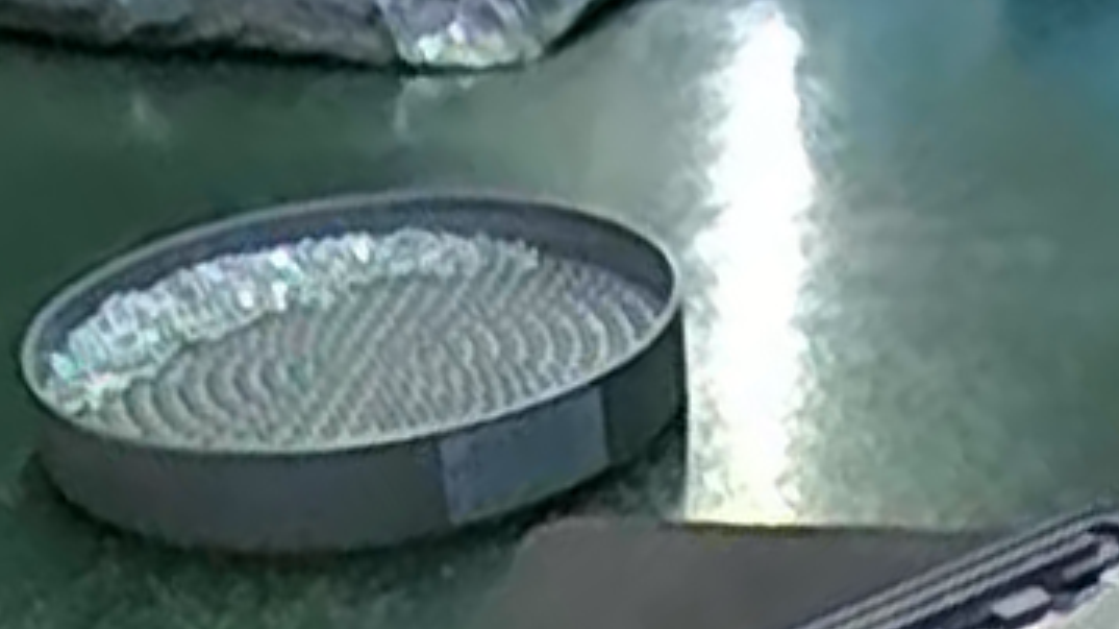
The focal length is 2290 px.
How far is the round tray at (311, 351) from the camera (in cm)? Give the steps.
Edge pixels: (32, 427), (683, 317)
Physical span ≈ 11.7 cm
Span in the image = √((683 - 32)² + (427 - 317)²) = 660 px
Distance = focal length × physical span / span in the image = 2290 × 11.7 / 660 = 40.6 cm
